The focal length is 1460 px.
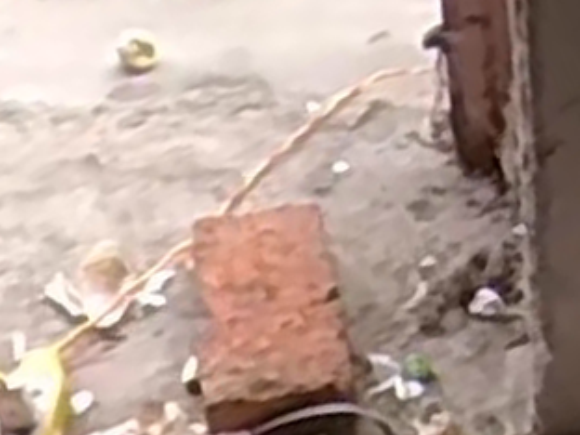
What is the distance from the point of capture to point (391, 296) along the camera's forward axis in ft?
3.917

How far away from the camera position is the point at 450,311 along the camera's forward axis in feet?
3.800

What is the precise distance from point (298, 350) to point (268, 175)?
0.876 feet

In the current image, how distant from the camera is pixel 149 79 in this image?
1588 mm

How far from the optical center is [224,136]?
1371mm

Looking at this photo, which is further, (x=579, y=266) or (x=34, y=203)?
(x=34, y=203)

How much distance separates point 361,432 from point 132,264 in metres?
0.292

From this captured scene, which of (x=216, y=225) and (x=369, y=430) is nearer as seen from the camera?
(x=369, y=430)

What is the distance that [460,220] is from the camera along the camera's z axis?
4.094 ft

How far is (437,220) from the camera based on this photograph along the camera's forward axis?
1.260 meters

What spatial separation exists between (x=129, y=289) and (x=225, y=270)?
4.16 inches

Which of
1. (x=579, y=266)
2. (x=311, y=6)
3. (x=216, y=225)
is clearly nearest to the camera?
(x=579, y=266)

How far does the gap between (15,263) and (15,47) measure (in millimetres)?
417

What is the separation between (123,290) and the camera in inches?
47.87

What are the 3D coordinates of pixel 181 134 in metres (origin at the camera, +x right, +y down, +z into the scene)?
(-0.102, -0.078, 1.383)

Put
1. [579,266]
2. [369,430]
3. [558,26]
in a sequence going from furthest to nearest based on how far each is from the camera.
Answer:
[369,430] > [579,266] > [558,26]

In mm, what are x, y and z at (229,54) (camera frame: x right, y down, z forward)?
(-67, -181, 1627)

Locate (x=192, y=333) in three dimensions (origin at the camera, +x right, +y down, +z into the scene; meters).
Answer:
(-0.076, 0.091, 1.169)

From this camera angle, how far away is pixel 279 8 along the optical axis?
1729mm

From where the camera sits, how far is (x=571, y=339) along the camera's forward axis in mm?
966

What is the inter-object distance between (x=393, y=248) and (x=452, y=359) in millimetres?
130

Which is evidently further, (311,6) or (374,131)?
(311,6)

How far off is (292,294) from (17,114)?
433 mm
